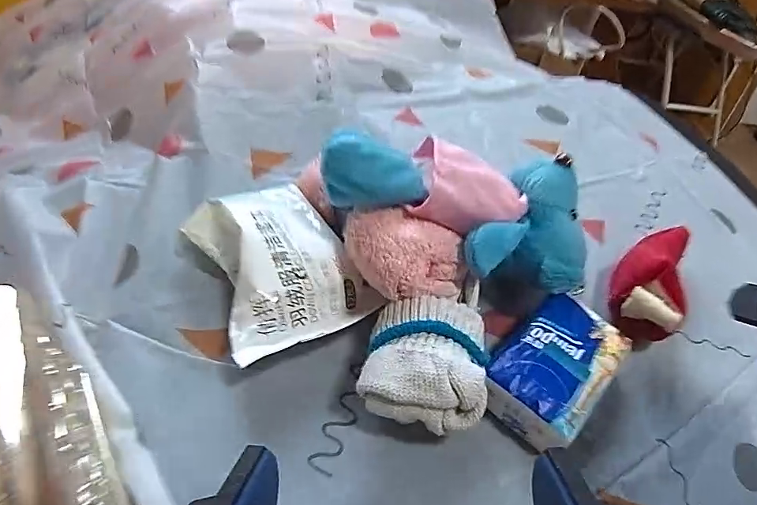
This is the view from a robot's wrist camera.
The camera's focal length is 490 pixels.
Query: Picture this frame reflected across its vertical center line. On which side of the red sock @ (649, 278), left or right, does the white packet @ (282, 278) land?
A) right
B) left
Result: A
Query: In the camera view, does sliding the rolled grey sock @ (421, 372) toward the blue tissue pack mean moving it right or left?
A) right
B) left
Result: A
Query: If someone viewed this photo upside down, would the rolled grey sock @ (421, 372) look higher than the blue plush toy to them?
A) yes
B) no
Result: A
Query: Would the white packet @ (282, 278) have a bigger row number than the rolled grey sock @ (421, 372) in an image array where row 0 is the top?
A) no
B) yes
Result: A
Query: Could the gripper sweep through the whole right half of the photo and hit the red sock @ (649, 278)?
A) no
B) yes
Result: B
Query: If the photo is rotated 180 degrees, on which side of the blue plush toy does the pink fluffy sock @ (399, 263) appear, right or left?
A) right
B) left
Result: A
